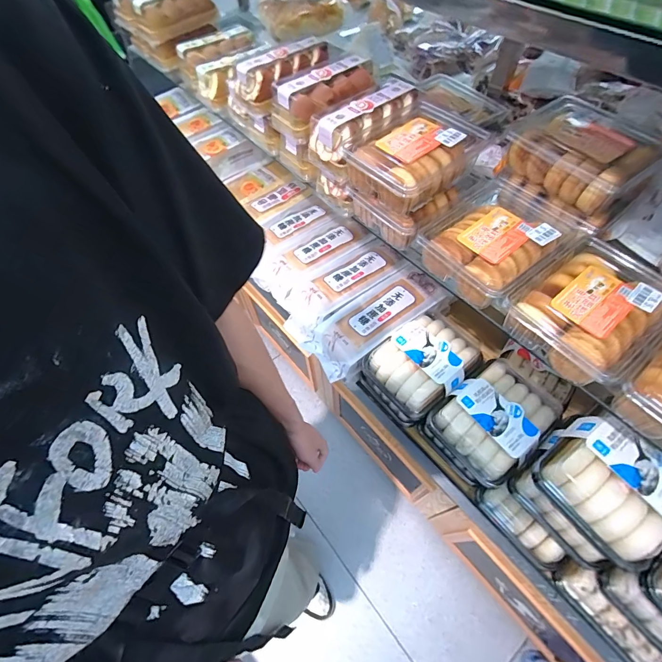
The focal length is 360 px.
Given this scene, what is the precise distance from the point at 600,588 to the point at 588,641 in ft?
0.639

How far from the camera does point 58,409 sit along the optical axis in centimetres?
18.2

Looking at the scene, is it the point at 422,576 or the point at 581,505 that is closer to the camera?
the point at 581,505

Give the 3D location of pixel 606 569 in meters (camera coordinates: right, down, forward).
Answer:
(0.383, 0.332, 0.496)

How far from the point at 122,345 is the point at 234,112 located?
2.554 feet

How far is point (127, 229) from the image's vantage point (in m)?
0.201

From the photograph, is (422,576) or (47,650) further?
(422,576)

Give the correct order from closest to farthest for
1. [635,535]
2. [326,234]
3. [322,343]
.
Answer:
[635,535], [322,343], [326,234]

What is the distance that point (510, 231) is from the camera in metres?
0.505

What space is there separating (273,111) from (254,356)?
1.623 feet

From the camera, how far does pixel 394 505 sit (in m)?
1.156

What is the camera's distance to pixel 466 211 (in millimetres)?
536

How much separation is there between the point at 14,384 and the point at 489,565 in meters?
0.974

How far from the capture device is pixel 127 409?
0.223m

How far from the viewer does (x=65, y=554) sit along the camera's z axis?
0.626 feet

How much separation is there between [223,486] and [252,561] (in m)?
0.104

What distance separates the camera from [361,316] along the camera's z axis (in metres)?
0.751

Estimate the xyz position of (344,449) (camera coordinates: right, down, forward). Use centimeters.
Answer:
(4.7, 41.7, 125.4)

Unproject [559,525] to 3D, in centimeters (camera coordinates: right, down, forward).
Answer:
(34.6, 29.4, 53.9)

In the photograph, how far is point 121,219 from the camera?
19.6 centimetres

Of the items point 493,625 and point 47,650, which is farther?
point 493,625

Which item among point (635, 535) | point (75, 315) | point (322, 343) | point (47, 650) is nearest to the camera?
point (75, 315)

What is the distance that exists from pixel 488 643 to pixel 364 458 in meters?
0.571
